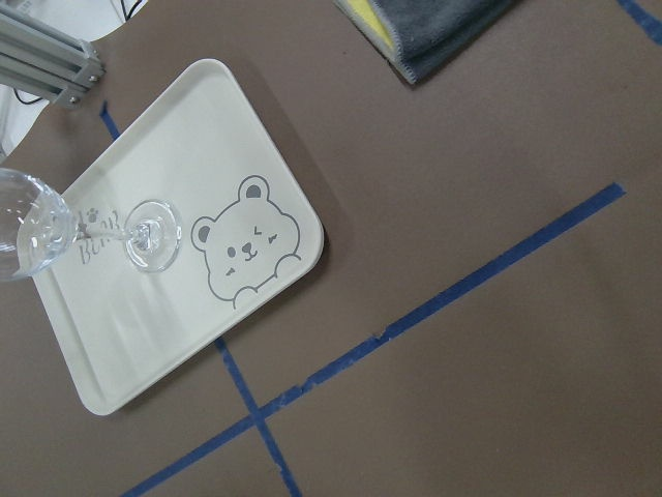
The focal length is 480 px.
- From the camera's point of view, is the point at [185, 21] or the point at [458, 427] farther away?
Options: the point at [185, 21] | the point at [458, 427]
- the point at [185, 21]
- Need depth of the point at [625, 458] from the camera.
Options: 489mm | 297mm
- 297mm
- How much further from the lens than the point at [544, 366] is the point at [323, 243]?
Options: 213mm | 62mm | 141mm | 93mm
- 62mm
